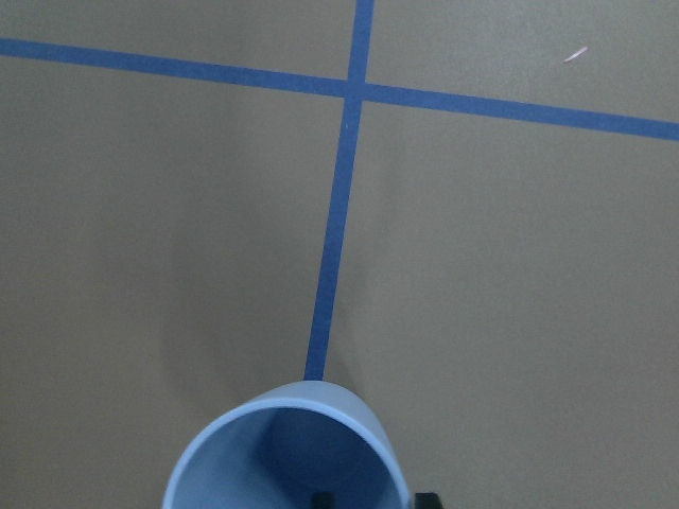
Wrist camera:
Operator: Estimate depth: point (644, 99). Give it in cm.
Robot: The depth is 26.8 cm.
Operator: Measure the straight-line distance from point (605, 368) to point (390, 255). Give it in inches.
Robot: They're about 5.0 in apart.
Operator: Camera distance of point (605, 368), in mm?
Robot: Roughly 257 mm from the viewpoint.
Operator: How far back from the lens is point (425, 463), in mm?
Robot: I'd say 254 mm.
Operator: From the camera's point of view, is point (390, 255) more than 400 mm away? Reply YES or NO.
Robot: NO
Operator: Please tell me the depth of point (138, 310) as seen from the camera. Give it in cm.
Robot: 26.1 cm from the camera.
